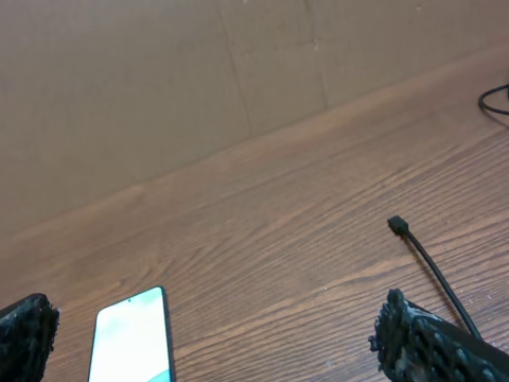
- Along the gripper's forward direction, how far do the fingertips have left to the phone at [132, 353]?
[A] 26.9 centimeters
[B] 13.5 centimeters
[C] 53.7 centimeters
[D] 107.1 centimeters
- B
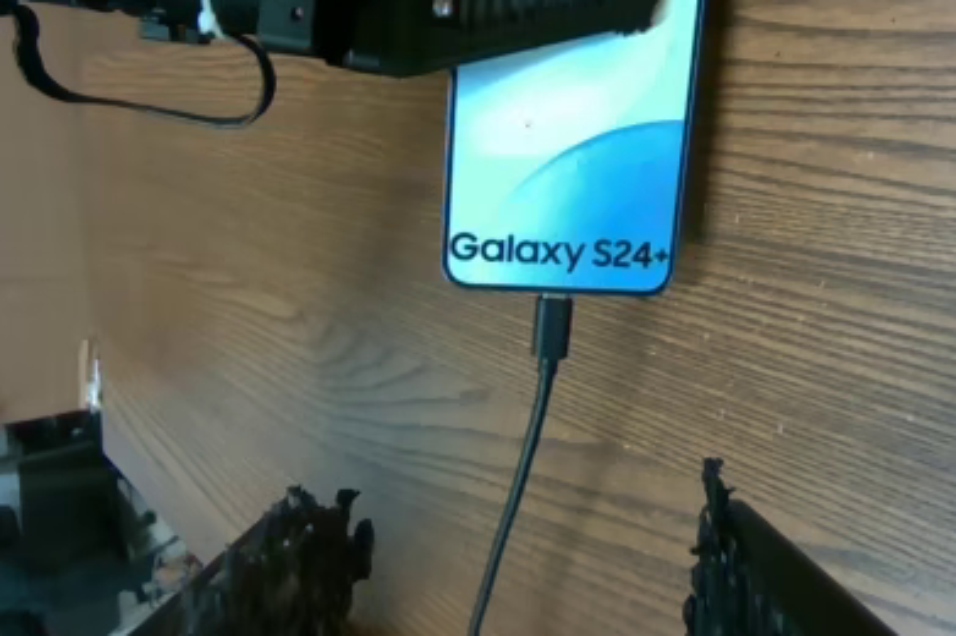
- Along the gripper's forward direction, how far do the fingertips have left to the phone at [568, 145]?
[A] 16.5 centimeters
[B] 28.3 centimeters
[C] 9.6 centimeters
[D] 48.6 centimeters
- A
